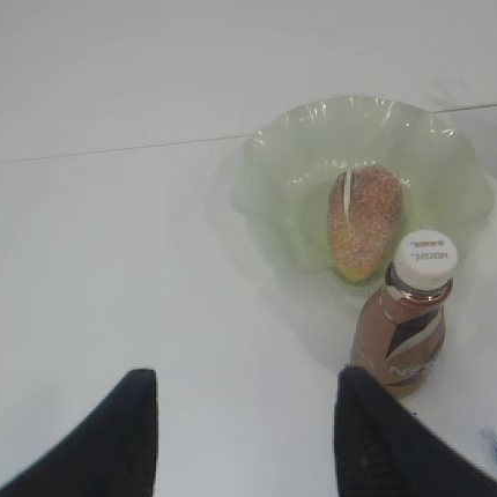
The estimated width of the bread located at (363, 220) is 6 centimetres.
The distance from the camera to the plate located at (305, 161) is 56 centimetres.
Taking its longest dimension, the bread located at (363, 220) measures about 10 centimetres.
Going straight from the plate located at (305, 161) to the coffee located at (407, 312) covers 26 centimetres.
